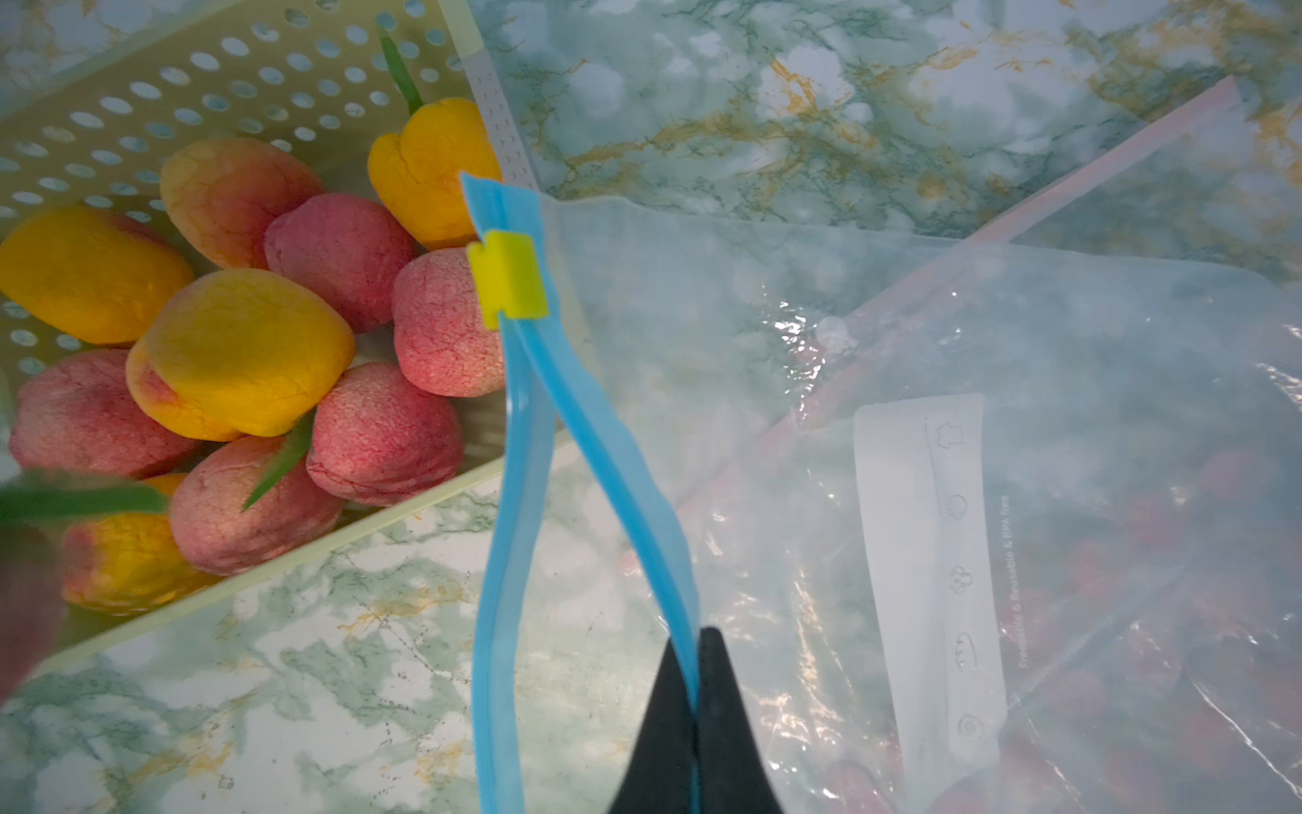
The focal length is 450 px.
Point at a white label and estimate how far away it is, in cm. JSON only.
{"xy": [915, 439], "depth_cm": 24.4}
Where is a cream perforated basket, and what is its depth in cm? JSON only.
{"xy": [273, 72], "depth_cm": 21.7}
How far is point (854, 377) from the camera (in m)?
0.25
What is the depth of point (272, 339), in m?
0.18
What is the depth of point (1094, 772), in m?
0.23
